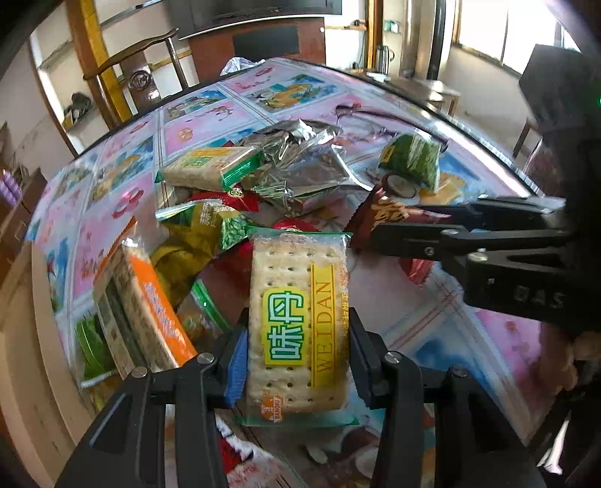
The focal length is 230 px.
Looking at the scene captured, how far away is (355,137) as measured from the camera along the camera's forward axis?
230 millimetres

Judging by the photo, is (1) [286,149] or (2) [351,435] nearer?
(2) [351,435]

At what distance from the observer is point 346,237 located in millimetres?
122

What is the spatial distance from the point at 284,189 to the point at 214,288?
0.277 ft

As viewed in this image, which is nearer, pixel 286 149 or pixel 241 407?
pixel 241 407

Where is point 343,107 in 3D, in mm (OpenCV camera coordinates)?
(51, -169, 228)

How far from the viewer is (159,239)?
17.1 cm

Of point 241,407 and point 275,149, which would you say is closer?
point 241,407

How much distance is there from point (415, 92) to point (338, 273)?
165.6 centimetres

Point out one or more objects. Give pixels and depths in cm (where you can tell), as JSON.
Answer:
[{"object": "cracker pack", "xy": [296, 322], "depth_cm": 9.9}, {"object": "worktop", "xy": [499, 337]}]

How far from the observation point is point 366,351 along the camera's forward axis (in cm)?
8.1

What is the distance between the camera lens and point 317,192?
0.527 ft

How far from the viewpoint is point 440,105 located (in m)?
1.103

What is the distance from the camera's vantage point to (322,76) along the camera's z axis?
1.092ft

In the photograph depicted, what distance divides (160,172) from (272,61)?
0.463 m

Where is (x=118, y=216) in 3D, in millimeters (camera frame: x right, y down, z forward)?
(-200, -40, 195)

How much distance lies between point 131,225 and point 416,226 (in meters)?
0.169

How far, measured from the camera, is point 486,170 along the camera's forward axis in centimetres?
19.0
